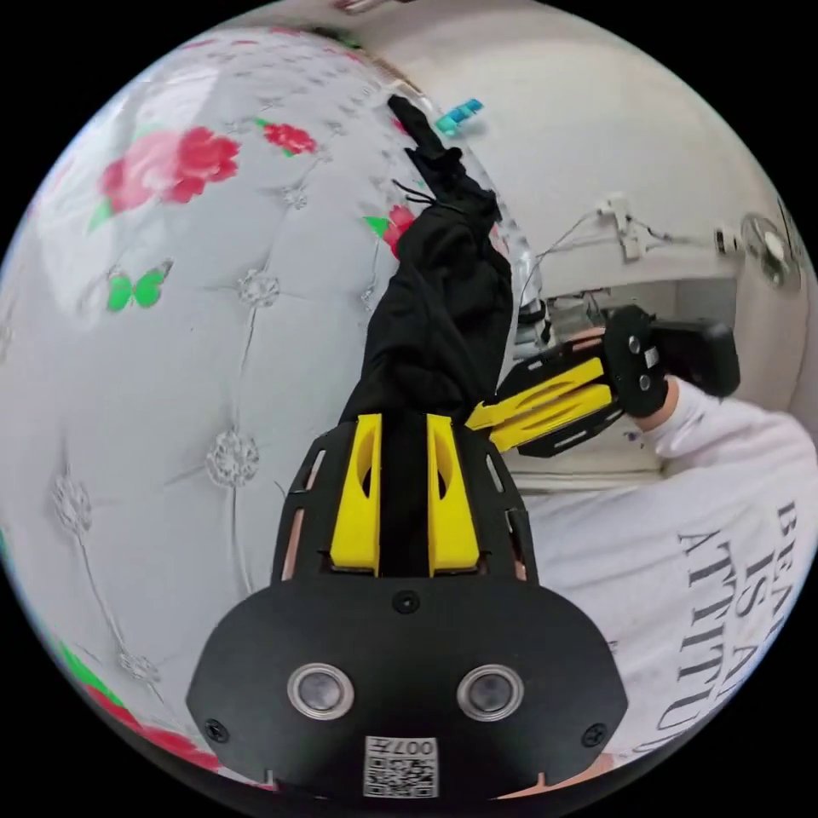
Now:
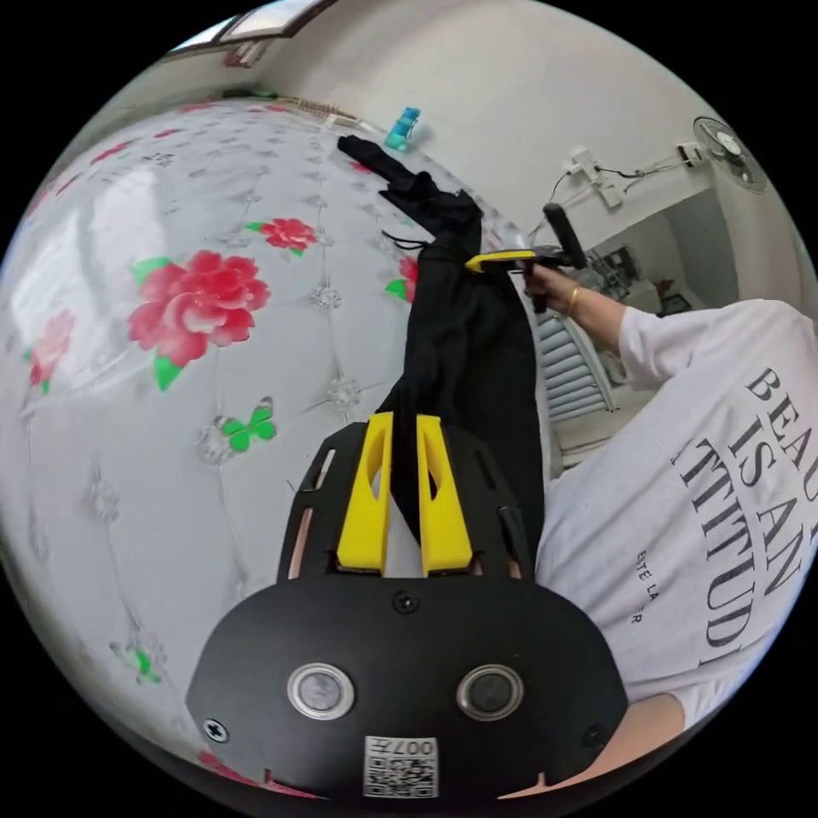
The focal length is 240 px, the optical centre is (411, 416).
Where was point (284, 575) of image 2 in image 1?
on the gripper
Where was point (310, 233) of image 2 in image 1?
[312, 145]
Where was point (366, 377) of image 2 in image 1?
[295, 282]
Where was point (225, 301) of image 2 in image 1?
[190, 168]
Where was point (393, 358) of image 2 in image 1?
[338, 279]
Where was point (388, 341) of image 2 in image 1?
[340, 261]
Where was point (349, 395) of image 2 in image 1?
[264, 292]
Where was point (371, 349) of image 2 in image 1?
[315, 259]
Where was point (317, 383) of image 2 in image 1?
[233, 265]
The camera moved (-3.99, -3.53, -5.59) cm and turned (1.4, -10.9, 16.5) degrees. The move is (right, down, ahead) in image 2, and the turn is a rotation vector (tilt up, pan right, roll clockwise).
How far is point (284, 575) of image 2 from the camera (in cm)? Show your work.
Match in image 1: it moves with the camera, so can't triangulate
Estimated depth ~ 5.4 cm
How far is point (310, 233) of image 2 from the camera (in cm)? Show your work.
Match in image 1: (312, 145)
Lens distortion: too large to triangulate
Estimated depth ~ 24.7 cm
